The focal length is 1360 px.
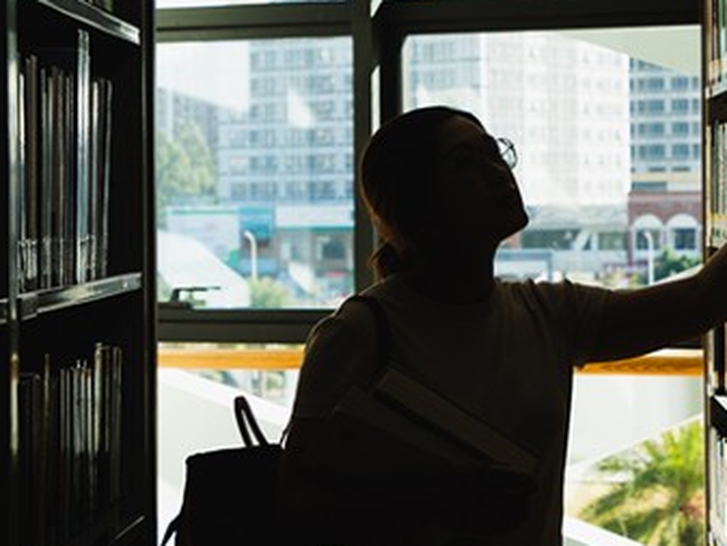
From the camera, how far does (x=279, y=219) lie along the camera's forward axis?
411 centimetres

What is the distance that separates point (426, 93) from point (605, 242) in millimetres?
699

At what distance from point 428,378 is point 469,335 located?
9 centimetres

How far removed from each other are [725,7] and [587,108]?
748 millimetres

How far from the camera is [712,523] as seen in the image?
3.60 metres

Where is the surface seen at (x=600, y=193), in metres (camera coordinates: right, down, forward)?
(0.70, -0.23, 3.95)

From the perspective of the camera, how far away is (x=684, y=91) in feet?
12.9

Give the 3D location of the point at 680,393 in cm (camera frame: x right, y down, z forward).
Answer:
(92, 35, 392)

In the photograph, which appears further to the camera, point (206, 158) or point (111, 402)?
point (206, 158)

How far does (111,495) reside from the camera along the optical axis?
2463 mm

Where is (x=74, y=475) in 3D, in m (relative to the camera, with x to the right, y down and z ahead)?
(-0.47, 0.33, 2.24)

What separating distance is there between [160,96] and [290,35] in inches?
17.7

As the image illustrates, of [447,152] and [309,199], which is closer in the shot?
[447,152]

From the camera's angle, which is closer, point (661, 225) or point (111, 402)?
point (111, 402)

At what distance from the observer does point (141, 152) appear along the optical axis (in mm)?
2490

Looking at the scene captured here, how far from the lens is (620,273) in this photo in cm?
395

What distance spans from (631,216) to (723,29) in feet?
2.47

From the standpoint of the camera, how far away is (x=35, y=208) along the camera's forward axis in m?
2.04

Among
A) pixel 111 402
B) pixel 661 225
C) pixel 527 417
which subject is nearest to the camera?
pixel 527 417

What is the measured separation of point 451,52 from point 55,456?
2.24 m

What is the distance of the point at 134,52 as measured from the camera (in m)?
2.51

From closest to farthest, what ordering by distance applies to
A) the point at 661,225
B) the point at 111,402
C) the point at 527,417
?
the point at 527,417, the point at 111,402, the point at 661,225

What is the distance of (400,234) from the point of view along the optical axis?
6.76ft
